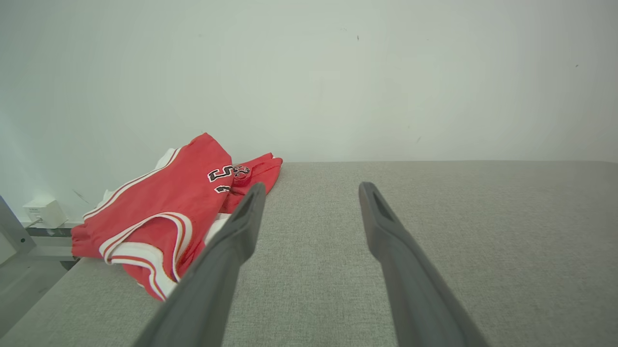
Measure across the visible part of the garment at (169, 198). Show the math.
Actual size ≈ 22.2 cm
Edge pixels: (119, 263), (215, 140)
Size in pixels = √((215 − 119)² + (263 − 140)²) = 156 px
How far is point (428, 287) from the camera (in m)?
0.062
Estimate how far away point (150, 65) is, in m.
0.573
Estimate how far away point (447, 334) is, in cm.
5.2
